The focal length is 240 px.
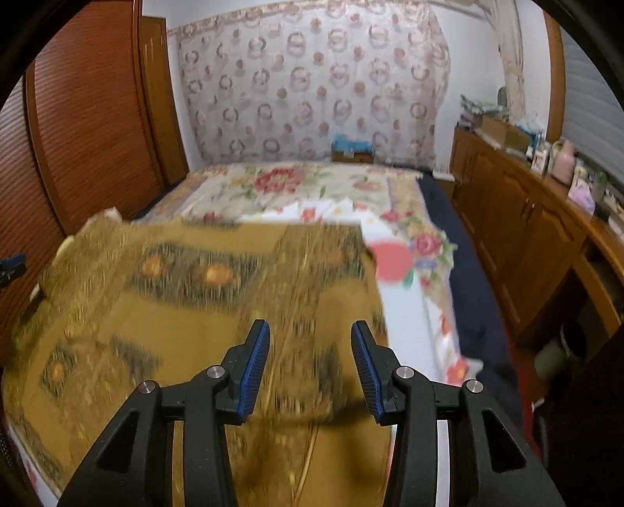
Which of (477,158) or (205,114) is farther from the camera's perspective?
(205,114)

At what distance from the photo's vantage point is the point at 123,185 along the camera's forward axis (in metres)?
0.896

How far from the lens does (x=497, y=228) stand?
3.689ft

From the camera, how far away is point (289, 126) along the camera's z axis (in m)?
1.823

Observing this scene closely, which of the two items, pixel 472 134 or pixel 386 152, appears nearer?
pixel 472 134

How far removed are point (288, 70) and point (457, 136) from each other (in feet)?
4.847

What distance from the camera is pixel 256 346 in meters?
0.096

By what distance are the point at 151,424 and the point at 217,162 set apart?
2.465 meters

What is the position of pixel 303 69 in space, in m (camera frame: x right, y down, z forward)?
(-0.058, -1.537, 1.462)

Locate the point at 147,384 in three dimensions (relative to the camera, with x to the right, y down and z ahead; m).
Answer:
(-0.058, 0.043, 0.064)

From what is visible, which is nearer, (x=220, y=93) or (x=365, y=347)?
(x=365, y=347)

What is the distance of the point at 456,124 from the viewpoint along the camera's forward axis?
1539mm

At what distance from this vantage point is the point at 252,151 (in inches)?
78.66

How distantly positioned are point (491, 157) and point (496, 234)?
511 millimetres

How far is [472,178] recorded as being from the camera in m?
1.396

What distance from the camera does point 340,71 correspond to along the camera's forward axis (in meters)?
1.448

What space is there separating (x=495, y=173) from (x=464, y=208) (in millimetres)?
481

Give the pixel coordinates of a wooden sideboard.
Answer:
(527, 218)
